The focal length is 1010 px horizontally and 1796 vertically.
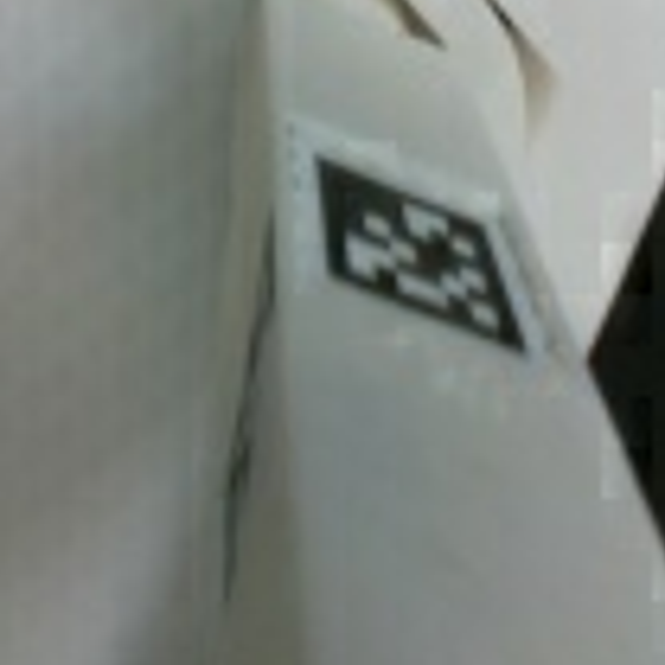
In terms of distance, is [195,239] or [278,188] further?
[195,239]

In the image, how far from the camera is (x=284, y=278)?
0.090 m

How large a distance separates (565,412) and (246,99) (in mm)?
75

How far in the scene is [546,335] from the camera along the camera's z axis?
10.0cm

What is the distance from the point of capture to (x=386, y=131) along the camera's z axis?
0.407 ft

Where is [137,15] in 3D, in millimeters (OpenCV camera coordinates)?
(-35, -32, 177)

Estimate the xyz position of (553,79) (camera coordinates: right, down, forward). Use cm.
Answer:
(3.5, -2.2, 15.8)

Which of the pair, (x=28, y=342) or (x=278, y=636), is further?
(x=28, y=342)

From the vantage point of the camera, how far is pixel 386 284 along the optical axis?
96 millimetres

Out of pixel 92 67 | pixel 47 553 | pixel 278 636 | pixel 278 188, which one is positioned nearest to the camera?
pixel 278 636

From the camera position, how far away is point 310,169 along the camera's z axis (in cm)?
10.8

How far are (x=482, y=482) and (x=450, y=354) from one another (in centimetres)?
1.3

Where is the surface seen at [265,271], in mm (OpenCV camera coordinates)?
(-7, -3, 102)

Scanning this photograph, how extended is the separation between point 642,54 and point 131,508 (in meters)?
0.106

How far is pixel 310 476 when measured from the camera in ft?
0.235

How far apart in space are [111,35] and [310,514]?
121 mm

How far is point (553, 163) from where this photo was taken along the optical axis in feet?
0.528

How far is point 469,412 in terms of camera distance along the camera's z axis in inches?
3.34

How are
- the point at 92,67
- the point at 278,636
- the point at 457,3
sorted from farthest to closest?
the point at 92,67 > the point at 457,3 > the point at 278,636

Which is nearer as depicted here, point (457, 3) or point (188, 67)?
point (457, 3)

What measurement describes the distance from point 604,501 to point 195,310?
0.118 metres

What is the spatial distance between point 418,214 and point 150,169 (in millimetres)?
86

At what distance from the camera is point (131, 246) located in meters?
0.187
